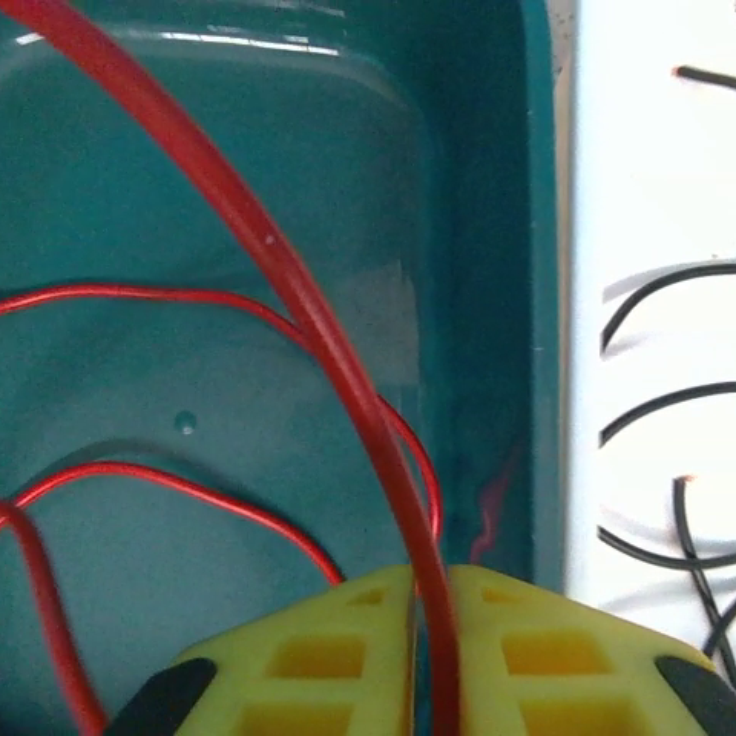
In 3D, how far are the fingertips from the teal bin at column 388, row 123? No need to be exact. 13 cm.
